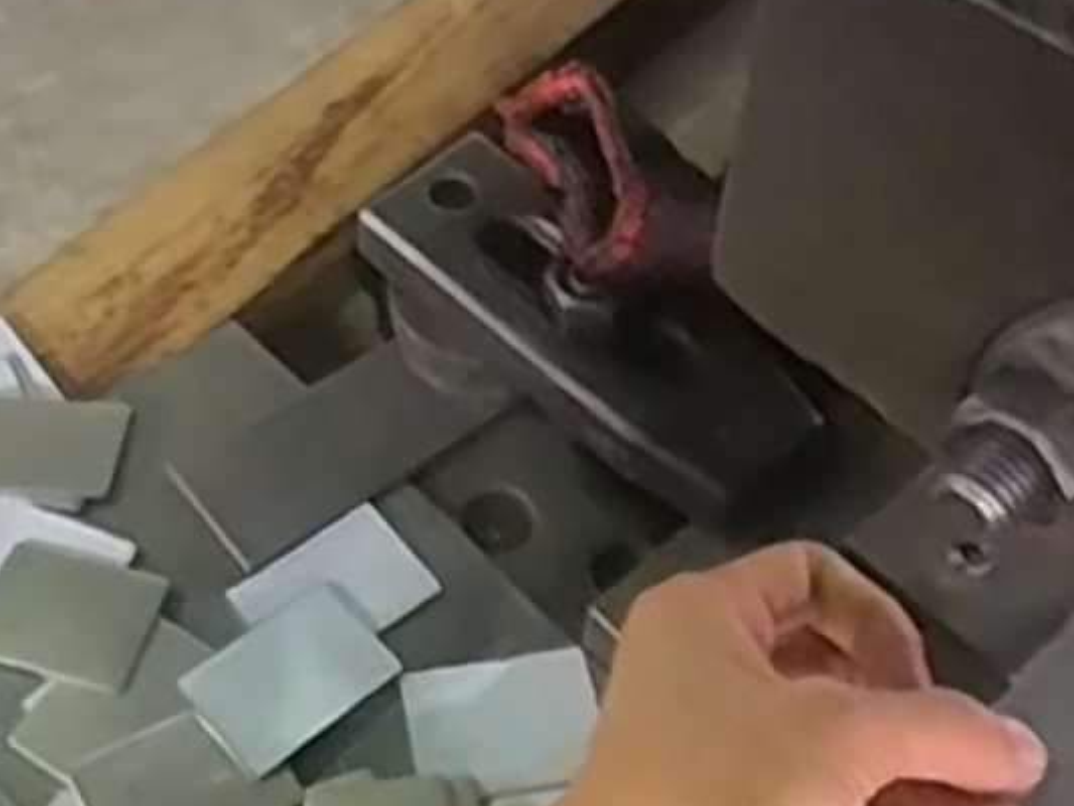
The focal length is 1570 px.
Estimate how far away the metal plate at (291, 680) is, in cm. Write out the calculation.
Endpoints: (213, 737), (363, 618)
Real span ≈ 4.9 cm
Span in pixels = √((363 − 213)² + (737 − 618)²) = 191 px
Distance = focal length × real span / span in pixels = 1570 × 4.9 / 191 = 40.3 cm
